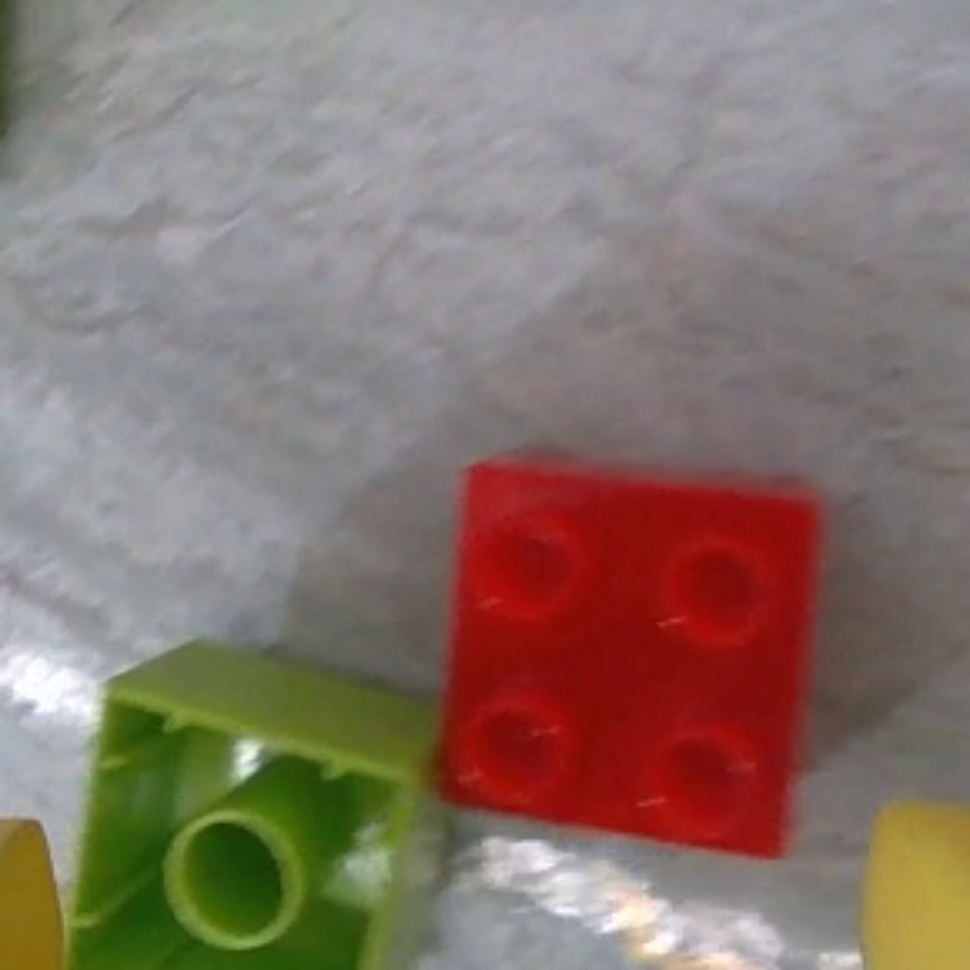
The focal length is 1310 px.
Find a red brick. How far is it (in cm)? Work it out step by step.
Pixel: (637, 653)
Opposite edges: (448, 638), (811, 674)
Apparent size = sqrt((811 - 448)^2 + (674 - 638)^2) = 365 px
Actual size: about 3.2 cm
Distance = focal length * actual size / apparent size = 1310 * 3.2 / 365 = 11.5 cm
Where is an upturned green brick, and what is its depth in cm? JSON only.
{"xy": [249, 864], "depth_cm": 12.8}
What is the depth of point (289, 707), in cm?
12.6
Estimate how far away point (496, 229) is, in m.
0.136
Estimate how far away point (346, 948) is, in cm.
13.1
